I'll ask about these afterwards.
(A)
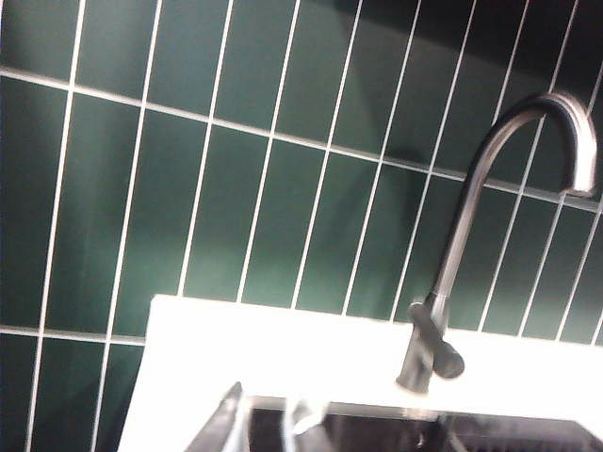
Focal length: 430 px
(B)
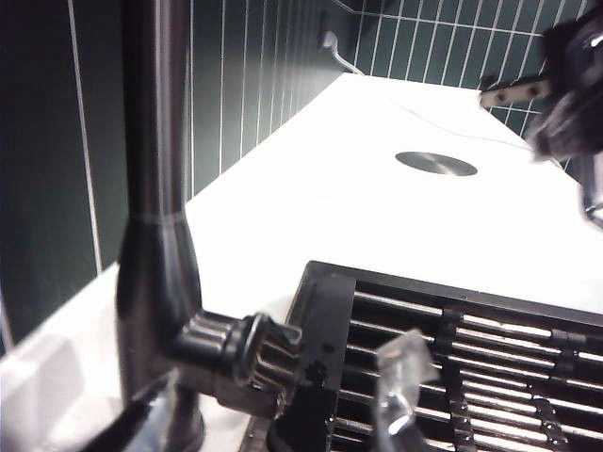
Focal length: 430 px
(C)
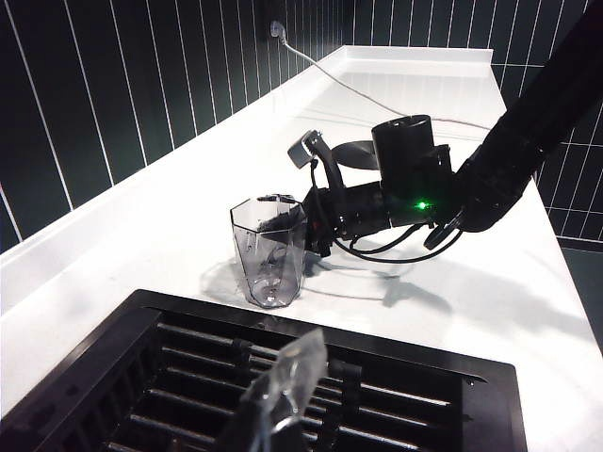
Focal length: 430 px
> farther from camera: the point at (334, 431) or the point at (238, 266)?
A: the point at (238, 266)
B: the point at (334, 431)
A
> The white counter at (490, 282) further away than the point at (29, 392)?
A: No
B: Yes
B
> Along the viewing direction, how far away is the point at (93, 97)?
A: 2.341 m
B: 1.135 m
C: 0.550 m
C
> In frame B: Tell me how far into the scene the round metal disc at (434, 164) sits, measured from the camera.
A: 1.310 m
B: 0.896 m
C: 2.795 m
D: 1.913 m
B
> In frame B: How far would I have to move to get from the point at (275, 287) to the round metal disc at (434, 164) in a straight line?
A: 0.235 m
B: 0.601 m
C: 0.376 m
B
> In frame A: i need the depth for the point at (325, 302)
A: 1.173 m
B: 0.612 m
B
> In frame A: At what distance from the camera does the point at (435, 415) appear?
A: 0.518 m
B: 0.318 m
A
